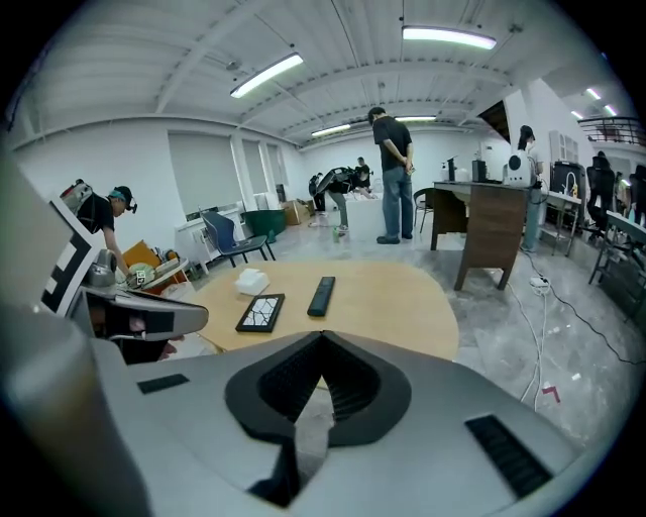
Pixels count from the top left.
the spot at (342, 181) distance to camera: 91.1 in
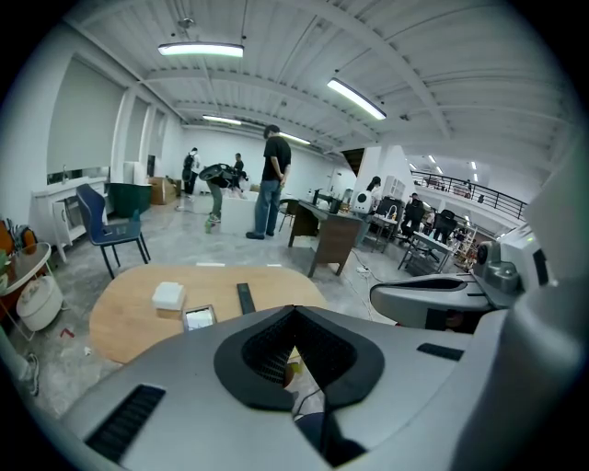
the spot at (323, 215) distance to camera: 52.3 in
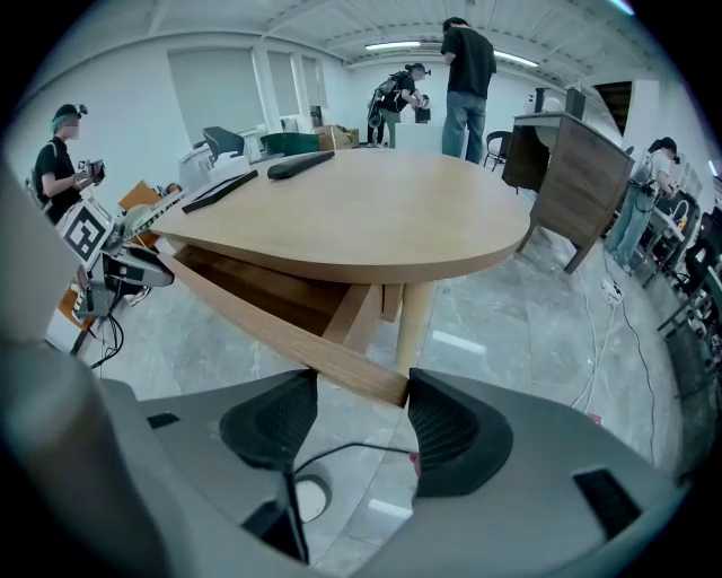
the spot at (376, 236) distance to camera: 4.1 in
